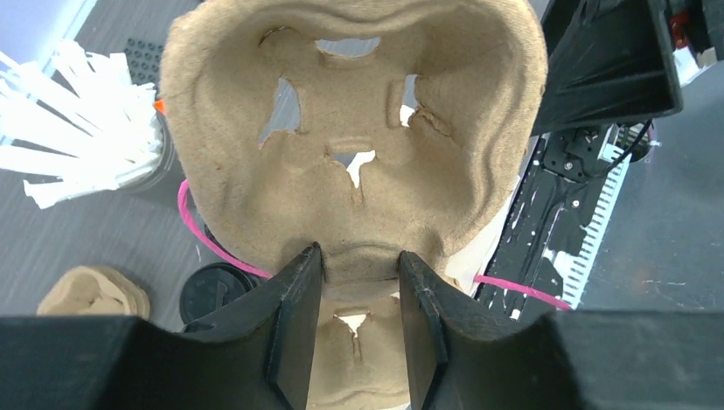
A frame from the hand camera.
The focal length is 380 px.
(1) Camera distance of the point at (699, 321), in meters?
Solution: 0.033 m
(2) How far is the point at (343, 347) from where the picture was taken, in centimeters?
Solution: 17.0 cm
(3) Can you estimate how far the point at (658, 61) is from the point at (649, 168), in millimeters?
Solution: 461 mm
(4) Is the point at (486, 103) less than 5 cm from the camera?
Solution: Nope
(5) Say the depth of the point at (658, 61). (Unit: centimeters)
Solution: 17.1 cm
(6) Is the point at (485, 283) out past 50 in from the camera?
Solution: Nope
